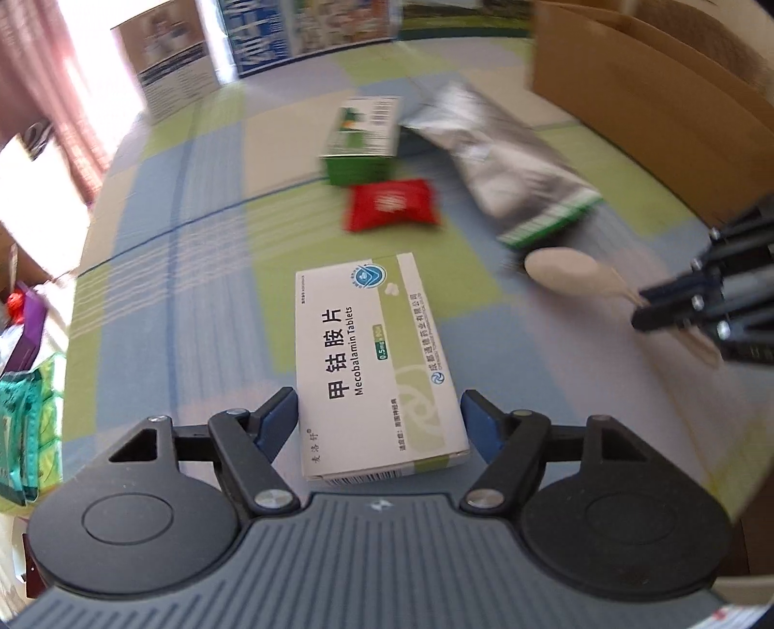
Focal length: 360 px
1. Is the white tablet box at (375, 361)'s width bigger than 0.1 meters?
no
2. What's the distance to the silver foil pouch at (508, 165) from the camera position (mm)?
Approximately 229 millimeters.
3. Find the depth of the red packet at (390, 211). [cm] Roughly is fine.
25 centimeters from the camera.
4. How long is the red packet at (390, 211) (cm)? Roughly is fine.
It comes to about 6 centimeters.
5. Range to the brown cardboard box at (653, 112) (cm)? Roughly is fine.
The brown cardboard box at (653, 112) sits about 23 centimeters away.
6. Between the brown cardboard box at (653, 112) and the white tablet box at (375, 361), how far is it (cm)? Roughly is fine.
Just about 35 centimeters.
